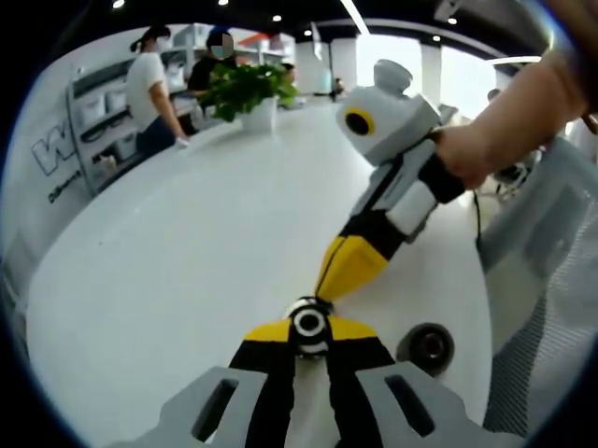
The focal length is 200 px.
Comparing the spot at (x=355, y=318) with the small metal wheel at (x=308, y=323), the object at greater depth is the spot at (x=355, y=318).
